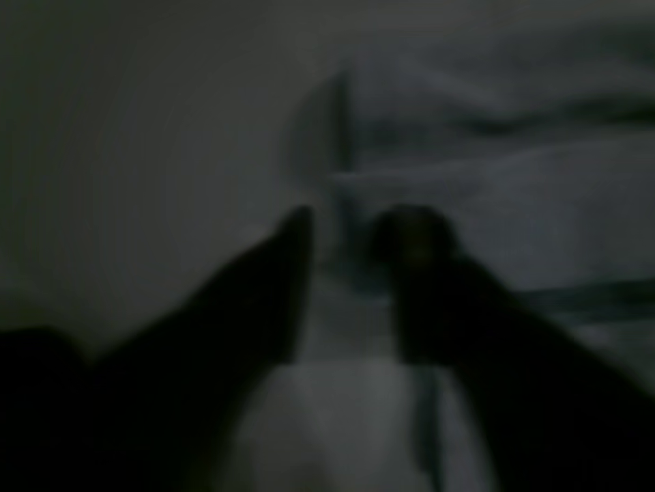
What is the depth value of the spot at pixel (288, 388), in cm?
16.8
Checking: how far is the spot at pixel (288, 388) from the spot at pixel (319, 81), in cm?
13.2
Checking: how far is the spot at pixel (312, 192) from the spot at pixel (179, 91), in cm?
7.0
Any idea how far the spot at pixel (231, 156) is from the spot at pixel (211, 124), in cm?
1.5
